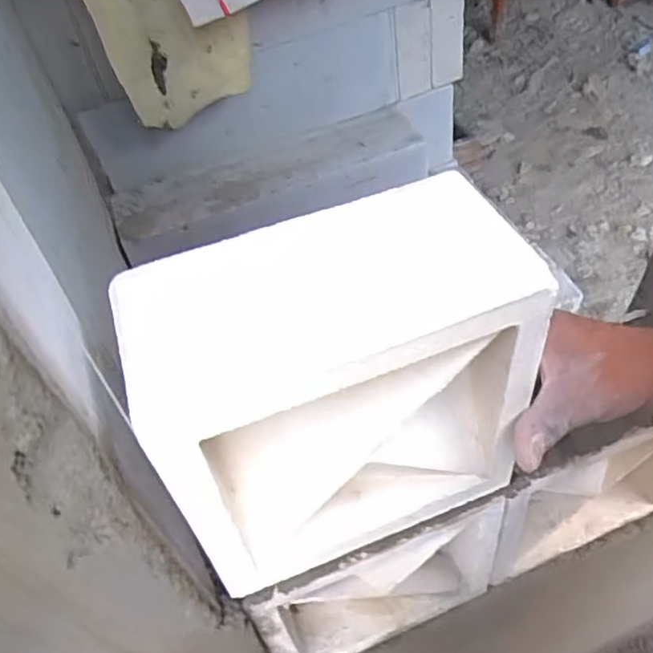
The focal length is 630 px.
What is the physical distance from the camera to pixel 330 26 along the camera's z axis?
42.29 inches

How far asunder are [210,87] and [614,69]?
79.53 inches

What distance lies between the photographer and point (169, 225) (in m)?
1.104

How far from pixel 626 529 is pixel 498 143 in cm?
178.7

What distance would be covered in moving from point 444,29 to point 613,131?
124.0 cm

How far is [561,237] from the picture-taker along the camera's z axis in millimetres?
1858

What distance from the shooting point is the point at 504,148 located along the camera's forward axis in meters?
2.149

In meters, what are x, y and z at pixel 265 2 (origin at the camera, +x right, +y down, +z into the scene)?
(-0.097, -0.514, 0.968)

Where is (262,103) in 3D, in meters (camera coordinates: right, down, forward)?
(-0.119, -0.416, 1.145)

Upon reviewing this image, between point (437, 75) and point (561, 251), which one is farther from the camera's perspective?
point (561, 251)

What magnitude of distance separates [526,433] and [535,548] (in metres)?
0.283

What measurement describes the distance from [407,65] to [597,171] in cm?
111.3

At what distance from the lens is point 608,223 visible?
6.136ft

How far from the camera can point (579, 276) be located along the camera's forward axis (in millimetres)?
1762

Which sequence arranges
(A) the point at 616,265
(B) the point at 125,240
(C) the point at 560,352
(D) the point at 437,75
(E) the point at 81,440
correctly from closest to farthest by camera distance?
(E) the point at 81,440 → (C) the point at 560,352 → (B) the point at 125,240 → (D) the point at 437,75 → (A) the point at 616,265

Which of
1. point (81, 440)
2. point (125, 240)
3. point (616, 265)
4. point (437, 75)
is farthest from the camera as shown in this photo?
point (616, 265)

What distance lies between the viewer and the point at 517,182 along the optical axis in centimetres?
203.1

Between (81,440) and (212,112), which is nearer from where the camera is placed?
(81,440)

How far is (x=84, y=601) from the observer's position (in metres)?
0.310

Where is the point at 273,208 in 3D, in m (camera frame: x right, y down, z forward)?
(-0.096, -0.213, 1.123)

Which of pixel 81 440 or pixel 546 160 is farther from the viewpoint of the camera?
pixel 546 160

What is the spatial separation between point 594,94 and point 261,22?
5.892ft

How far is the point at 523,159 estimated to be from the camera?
2.112 metres
